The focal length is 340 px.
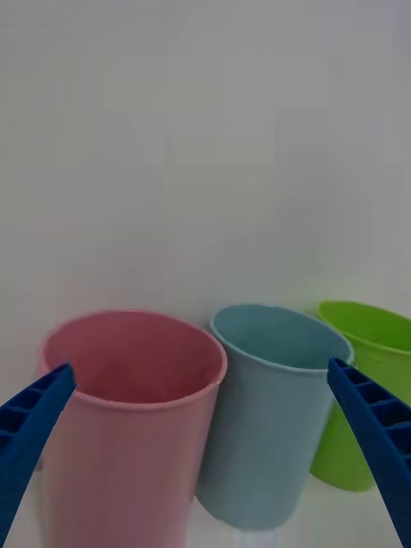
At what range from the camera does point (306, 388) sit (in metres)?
0.323

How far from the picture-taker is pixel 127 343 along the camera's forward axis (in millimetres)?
384

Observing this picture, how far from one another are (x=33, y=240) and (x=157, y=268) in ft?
0.443

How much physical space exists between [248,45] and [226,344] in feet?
1.073

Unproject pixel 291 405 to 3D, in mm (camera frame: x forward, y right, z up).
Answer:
(330, 86, -128)

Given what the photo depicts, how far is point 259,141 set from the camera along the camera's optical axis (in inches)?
15.84

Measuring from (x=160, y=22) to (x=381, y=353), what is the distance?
43.1 cm

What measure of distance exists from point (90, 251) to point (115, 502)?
233 mm

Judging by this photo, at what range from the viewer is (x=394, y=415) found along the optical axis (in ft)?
0.366

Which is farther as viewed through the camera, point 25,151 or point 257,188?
point 257,188

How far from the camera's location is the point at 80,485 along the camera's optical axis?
266mm

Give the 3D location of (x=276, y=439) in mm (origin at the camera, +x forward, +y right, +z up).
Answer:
(345, 74, -169)

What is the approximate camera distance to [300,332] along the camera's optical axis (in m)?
0.454

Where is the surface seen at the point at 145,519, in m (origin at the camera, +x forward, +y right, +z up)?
(0.281, -0.049, -0.205)

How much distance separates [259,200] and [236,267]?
90 mm

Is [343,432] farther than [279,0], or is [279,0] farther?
[343,432]

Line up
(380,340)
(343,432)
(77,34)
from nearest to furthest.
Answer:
(77,34)
(343,432)
(380,340)

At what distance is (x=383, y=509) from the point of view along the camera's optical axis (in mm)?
438

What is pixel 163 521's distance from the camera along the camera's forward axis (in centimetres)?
29.5

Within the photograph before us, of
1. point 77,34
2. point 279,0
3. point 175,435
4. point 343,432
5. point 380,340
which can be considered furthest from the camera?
point 380,340

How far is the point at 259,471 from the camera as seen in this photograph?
0.359 m

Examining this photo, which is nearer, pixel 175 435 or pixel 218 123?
pixel 175 435

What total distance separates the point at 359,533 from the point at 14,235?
20.40 inches
